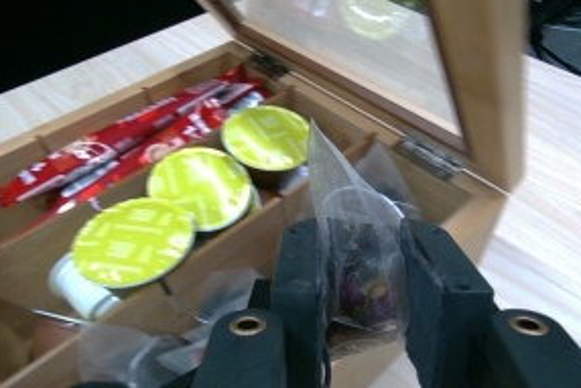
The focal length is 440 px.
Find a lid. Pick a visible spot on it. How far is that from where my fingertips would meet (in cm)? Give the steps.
Where the fingertips would meet: pixel (357, 250), depth ≈ 11.2 cm
Lid: pixel (133, 240), depth ≈ 19.6 cm
Forward = object depth − fingertip depth = 19.6 − 11.2 = 8.4 cm
Right of the fingertips ≈ -9.3 cm
Down from the fingertips ≈ 0.1 cm
Total distance = √(forward² + right² + down²) = √(8.4² + (-9.3)² + 0.1²) = 12.5 cm
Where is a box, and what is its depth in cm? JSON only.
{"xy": [397, 84], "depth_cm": 21.5}
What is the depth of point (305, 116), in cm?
28.7
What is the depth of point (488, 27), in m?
0.12
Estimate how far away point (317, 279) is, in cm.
7.8
